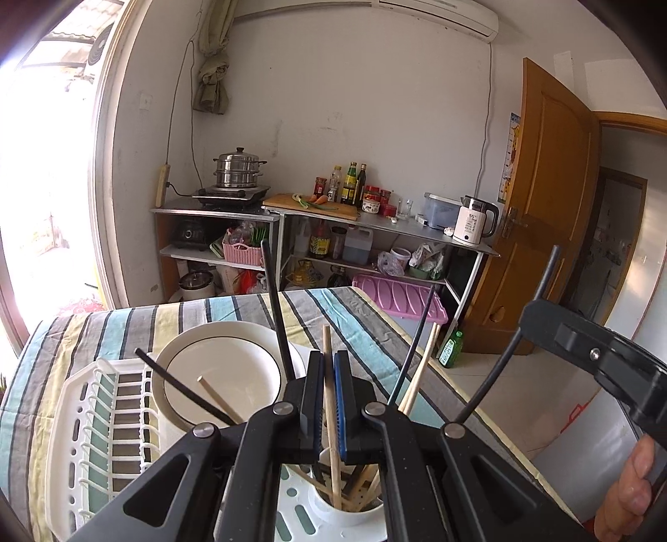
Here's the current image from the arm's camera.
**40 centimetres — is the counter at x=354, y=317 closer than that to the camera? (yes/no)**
no

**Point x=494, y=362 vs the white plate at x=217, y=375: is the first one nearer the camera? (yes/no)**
no

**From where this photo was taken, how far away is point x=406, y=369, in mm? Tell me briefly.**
Point x=406, y=369 sits 196 millimetres from the camera.

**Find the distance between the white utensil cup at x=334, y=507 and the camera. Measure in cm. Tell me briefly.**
The distance between the lens and the white utensil cup at x=334, y=507 is 13.6 centimetres.

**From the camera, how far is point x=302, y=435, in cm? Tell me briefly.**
Point x=302, y=435 has a depth from the camera of 7.1 centimetres.

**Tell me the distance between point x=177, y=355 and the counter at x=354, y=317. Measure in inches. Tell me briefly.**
A string stretched from point x=177, y=355 to the counter at x=354, y=317 would measure 12.8 inches.

